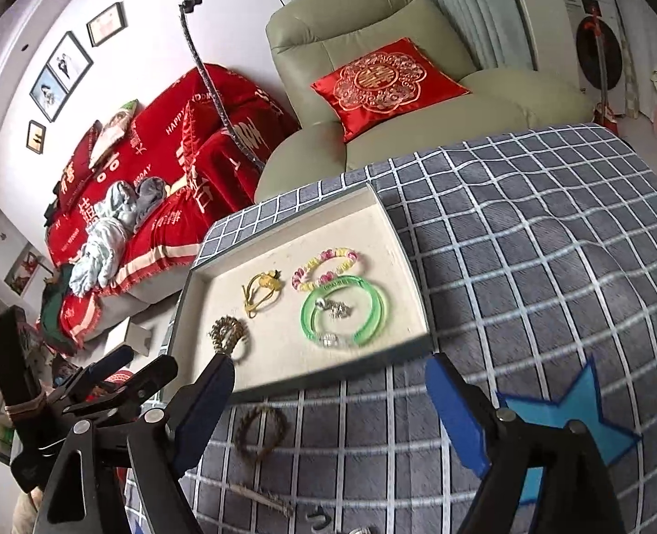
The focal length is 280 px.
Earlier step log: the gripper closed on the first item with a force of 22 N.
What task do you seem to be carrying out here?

You seem to be sorting bracelets and other small accessories into a shallow tray.

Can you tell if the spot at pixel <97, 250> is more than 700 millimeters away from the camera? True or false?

True

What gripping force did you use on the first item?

You used a gripping force of 22 N on the first item.

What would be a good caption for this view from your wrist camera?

Robot grippers reach over a checked cloth where a shallow tray holds bracelets and other small accessories, with a green armchair behind.

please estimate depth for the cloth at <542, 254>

About 203 millimeters.

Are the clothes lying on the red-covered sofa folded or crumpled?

Crumpled.

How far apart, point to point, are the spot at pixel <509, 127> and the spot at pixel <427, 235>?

Best guess: 481 millimeters.

